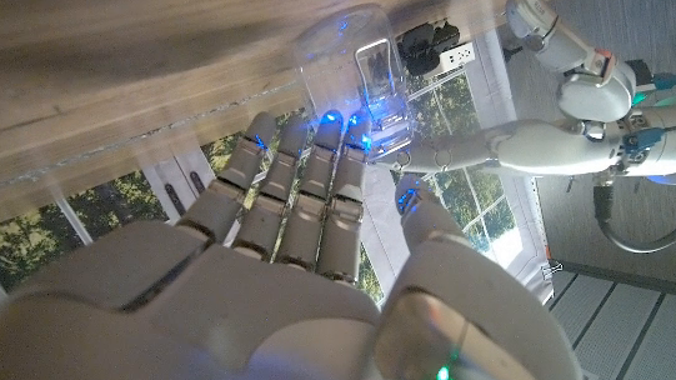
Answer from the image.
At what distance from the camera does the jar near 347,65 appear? approximately 0.190 meters
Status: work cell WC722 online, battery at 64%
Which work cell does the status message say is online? WC722
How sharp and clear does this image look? Hazy and a bit soft
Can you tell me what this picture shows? A grey robot hand reaches toward a clear jar with a metal wire clasp, with another robot arm on the right and windows showing greenery behind.
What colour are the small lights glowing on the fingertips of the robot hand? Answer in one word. Blue
